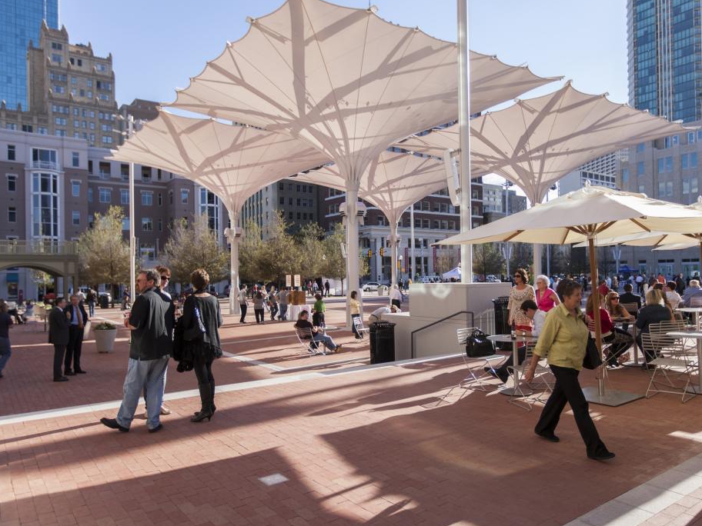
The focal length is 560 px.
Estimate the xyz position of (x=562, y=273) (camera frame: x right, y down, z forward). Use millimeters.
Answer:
(28617, 1395, 74598)

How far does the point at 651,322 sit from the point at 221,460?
7.36m

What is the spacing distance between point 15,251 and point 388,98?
31.8m

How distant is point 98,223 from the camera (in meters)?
49.0

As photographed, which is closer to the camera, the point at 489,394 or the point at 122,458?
the point at 122,458

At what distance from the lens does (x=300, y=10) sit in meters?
15.8

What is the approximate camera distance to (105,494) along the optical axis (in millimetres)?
5015

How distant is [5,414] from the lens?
835cm

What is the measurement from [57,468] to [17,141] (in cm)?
7486

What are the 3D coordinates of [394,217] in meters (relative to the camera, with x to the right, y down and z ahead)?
(3.27, -3.41, 41.53)

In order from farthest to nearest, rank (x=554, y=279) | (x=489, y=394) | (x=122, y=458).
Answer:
(x=554, y=279), (x=489, y=394), (x=122, y=458)

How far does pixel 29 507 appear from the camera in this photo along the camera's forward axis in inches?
189

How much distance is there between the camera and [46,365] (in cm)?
1362

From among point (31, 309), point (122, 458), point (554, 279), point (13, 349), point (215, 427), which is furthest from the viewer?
point (554, 279)

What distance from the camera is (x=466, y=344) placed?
10560 millimetres

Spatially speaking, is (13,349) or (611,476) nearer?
(611,476)

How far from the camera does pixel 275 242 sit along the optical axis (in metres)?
48.5

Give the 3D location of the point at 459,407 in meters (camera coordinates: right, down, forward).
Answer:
(1.51, 2.02, 7.71)

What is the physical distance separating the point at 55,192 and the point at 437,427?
247 feet

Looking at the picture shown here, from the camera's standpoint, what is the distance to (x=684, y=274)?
242 ft

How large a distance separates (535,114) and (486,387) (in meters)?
20.7

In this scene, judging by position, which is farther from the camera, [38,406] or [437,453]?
[38,406]

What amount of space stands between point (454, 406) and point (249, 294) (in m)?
43.6
